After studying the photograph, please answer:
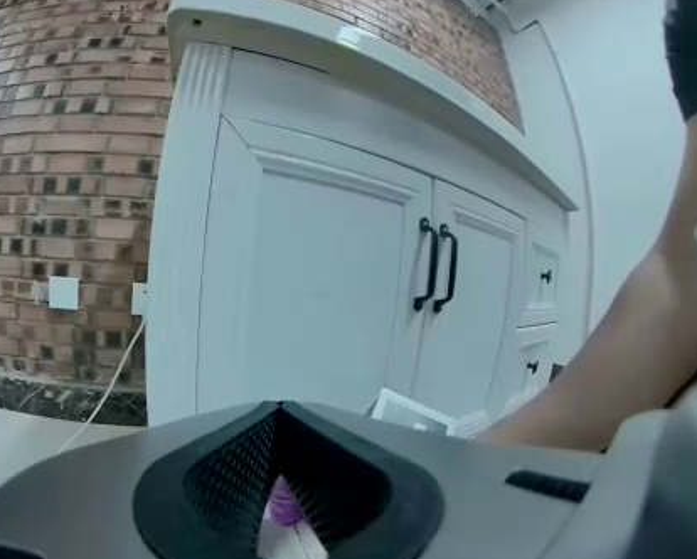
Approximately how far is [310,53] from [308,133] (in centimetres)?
9.6

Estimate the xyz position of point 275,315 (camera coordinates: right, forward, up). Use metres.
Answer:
(-0.074, 0.252, -0.038)

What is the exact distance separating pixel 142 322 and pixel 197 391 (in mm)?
493

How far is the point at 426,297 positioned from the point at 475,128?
0.279 m

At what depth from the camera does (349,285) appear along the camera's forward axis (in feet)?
0.974

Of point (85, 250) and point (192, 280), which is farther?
point (85, 250)

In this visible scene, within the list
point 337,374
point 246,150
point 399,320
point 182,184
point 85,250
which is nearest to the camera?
point 182,184

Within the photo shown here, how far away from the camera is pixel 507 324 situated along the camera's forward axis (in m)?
0.493

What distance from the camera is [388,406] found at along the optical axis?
0.181m

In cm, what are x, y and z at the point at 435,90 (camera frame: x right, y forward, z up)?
(12.5, 29.5, 24.2)

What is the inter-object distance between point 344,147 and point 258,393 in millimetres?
293

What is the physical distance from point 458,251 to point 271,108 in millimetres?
322

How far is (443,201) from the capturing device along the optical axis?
37.0 centimetres

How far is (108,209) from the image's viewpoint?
0.453m

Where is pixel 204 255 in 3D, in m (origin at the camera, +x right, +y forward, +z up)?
(-0.131, 0.208, 0.023)

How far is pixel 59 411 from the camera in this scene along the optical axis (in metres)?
0.376

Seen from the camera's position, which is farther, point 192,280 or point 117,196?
point 117,196

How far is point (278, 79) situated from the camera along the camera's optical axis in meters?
0.232

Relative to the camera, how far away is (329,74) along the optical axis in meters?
0.263

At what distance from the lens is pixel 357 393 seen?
12.47 inches

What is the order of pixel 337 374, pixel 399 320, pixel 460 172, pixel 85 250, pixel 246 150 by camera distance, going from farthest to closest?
pixel 85 250 → pixel 460 172 → pixel 399 320 → pixel 337 374 → pixel 246 150

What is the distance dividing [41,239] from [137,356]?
42.9 centimetres

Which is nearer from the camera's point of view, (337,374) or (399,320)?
(337,374)
